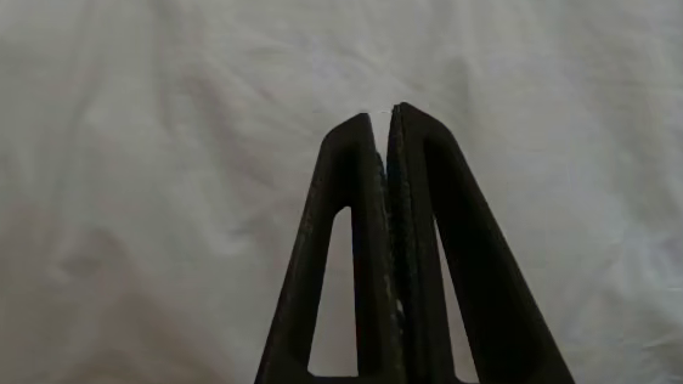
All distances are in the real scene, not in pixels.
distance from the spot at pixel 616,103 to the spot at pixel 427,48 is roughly 12.0 centimetres
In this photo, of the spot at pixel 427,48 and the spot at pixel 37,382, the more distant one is the spot at pixel 37,382.
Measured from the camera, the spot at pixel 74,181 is 51.3 centimetres away.
